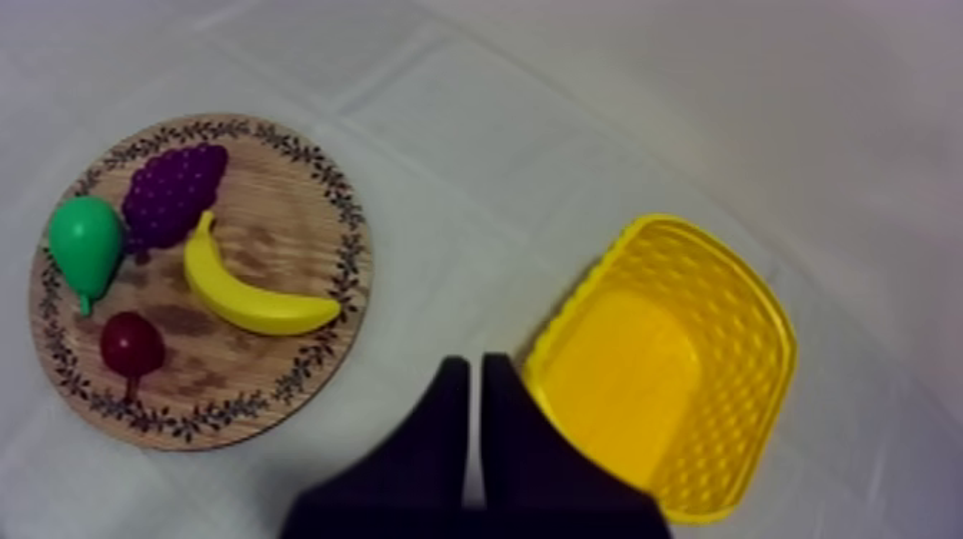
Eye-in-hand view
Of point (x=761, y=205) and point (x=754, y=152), point (x=761, y=205) is lower.
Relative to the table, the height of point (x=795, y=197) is 3 in.
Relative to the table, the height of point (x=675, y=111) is 2 in.
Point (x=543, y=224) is 0 in above the table.
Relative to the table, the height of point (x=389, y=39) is 0 in.
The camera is 16 in above the table.
